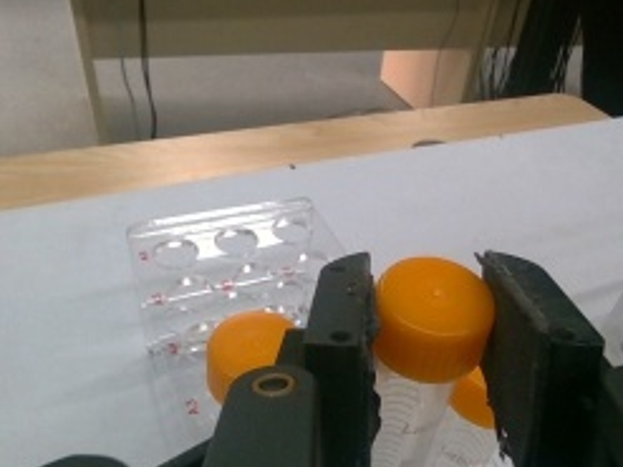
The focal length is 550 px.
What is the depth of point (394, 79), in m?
2.216
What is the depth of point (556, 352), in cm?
7.6
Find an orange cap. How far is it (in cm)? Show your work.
Pixel: (432, 299)
Edges: (431, 382), (437, 259)
Size in pixels = √((437 − 431)² + (382 − 259)²) = 123 px
Real size ≈ 2.3 cm
Distance = focal length × real size ÷ size in pixels = 550 × 2.3 ÷ 123 = 10.3 cm
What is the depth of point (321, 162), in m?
0.410
